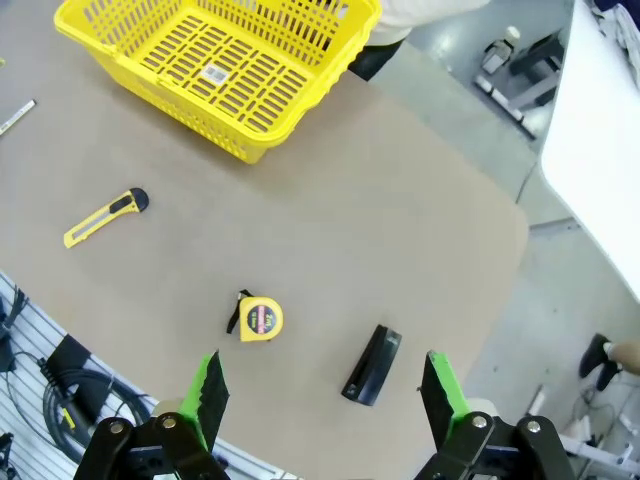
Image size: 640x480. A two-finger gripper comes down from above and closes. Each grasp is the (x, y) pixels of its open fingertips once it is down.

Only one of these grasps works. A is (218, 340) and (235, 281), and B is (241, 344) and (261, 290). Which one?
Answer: B

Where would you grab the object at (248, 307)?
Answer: [[248, 345], [263, 291]]

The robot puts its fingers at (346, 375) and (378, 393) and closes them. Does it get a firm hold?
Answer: Yes

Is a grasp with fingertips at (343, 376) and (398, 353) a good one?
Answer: Yes

